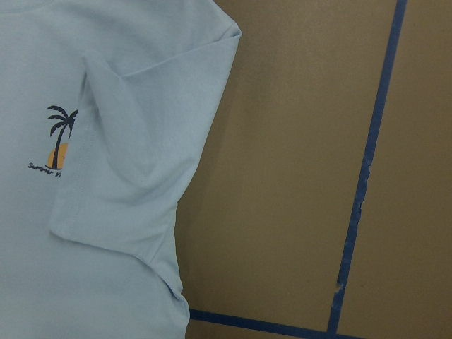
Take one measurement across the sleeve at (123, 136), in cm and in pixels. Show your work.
True size: about 12.1 cm
Edges: (74, 125), (200, 155)
Size in the image = sqrt((200 - 74)^2 + (155 - 125)^2) = 130 px
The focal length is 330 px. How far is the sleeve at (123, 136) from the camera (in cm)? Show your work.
Depth = focal length * true size / size in the image = 330 * 12.1 / 130 = 30.7 cm
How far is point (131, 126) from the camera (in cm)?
30.8
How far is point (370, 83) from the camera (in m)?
0.32
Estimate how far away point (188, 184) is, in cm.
31.7
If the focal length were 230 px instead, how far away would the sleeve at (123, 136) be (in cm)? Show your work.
Depth = focal length * true size / size in the image = 230 * 12.1 / 130 = 21.4 cm
